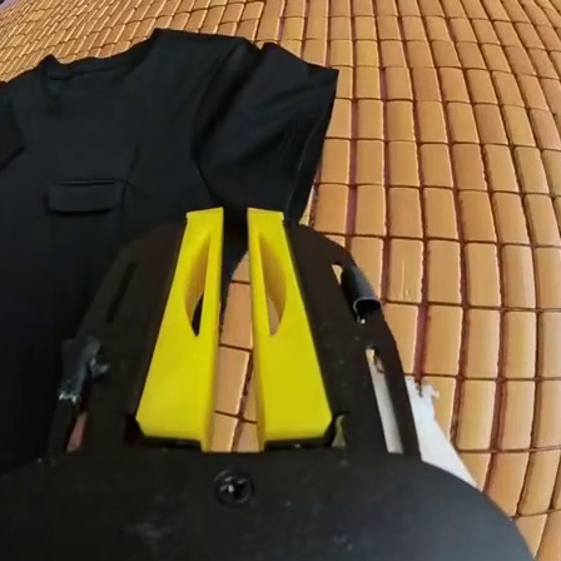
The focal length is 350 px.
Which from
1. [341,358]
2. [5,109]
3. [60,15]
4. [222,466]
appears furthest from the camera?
[60,15]

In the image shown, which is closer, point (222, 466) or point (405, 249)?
point (222, 466)

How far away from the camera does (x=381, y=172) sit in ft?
0.766

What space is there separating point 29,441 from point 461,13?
53.8 centimetres

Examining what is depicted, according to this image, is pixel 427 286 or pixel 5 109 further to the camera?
pixel 5 109

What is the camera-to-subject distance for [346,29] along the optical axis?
278 millimetres

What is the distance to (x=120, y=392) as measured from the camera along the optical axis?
0.064 metres

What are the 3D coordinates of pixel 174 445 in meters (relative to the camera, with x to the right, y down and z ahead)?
(-0.019, 0.031, 0.061)

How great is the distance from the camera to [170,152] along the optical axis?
0.262m

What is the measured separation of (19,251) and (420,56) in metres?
0.400

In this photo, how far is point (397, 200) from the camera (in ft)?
0.735

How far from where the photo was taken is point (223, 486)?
2.03 inches

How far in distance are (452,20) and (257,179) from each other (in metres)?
0.261

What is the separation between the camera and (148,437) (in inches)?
2.39

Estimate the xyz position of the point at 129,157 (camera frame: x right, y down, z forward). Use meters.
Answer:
(-0.130, -0.104, 0.269)

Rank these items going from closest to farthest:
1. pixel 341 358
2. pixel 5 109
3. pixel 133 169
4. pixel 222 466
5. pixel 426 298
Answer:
pixel 222 466 → pixel 341 358 → pixel 426 298 → pixel 133 169 → pixel 5 109

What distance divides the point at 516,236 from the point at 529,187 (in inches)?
1.63

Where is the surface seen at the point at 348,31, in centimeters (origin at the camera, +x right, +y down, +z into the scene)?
(7.3, -23.1, 27.6)

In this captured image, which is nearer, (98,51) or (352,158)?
(352,158)

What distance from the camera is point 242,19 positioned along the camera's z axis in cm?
30.5

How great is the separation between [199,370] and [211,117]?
242 millimetres

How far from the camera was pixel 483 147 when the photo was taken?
223mm
